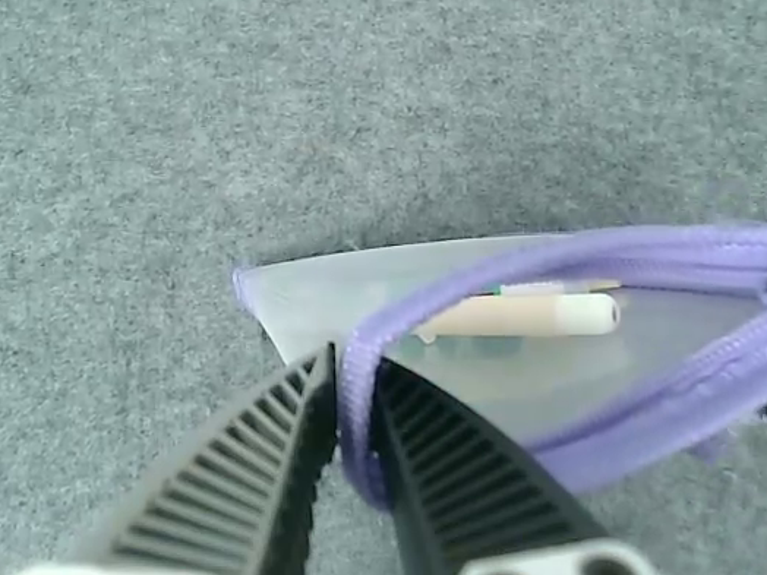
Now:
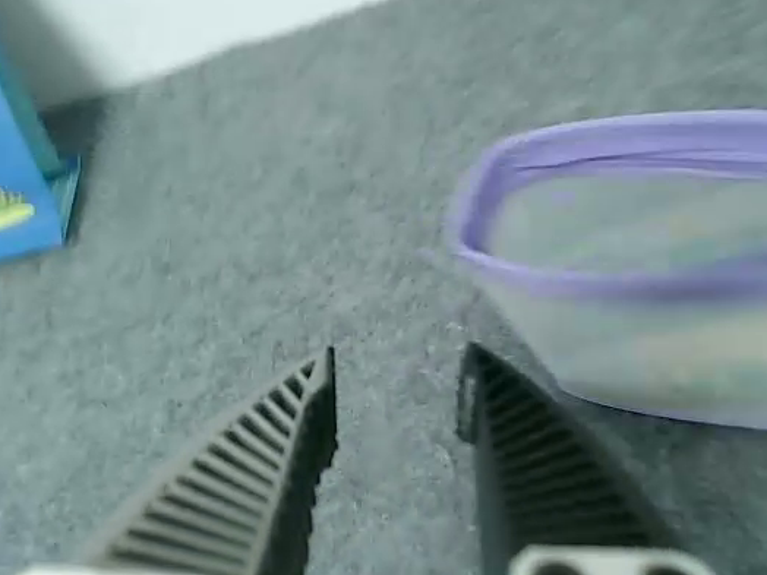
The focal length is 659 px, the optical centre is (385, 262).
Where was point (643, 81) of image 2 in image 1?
[613, 18]
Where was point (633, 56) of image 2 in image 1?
out of view
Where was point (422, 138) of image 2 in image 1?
[365, 11]
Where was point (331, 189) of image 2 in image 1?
[247, 44]
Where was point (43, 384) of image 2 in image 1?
out of view
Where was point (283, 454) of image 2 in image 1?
on the gripper
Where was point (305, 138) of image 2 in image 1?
out of view
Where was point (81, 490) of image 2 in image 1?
out of view
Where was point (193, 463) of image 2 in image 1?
on the gripper
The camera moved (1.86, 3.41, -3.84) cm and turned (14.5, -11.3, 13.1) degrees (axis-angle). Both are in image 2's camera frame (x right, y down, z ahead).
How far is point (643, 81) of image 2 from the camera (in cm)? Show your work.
Same point in image 1: (613, 18)
Lens distortion: small
Corrected for the turn = (613, 18) rotated by (-14.5, 11.3, -13.1) degrees = (702, 122)
Parallax in x = 702 - 643 = 59 px
Pixels from centre = 702 - 385 = 317 px
Depth = (focal length * move right - pixels from centre * move ahead) / parallax = (659 * 1.86 - 317 * (-3.84)) / 59 = (1225.74 - (-1217.28)) / 59 = 2443.02 / 59 = 41.4 cm
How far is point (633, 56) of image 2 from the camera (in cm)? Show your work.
Same point in image 1: out of view, so can't triangulate
Depth: about 42.0 cm
